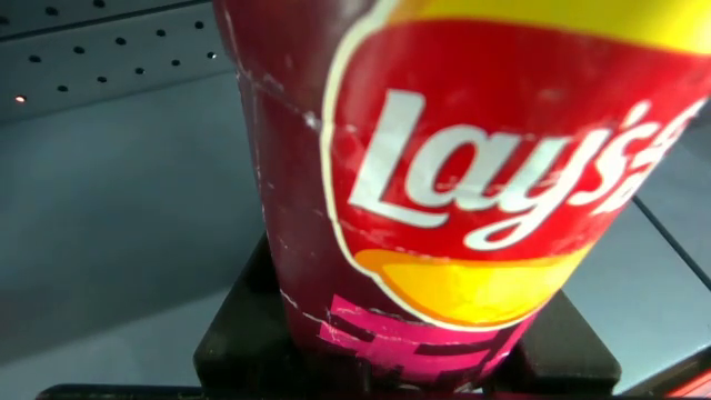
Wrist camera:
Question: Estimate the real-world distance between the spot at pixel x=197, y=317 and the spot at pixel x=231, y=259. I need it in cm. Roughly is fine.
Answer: 3 cm

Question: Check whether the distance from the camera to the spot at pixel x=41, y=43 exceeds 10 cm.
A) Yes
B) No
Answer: A

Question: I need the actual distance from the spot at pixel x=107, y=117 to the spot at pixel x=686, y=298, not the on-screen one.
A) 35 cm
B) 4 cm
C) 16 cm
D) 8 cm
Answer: A

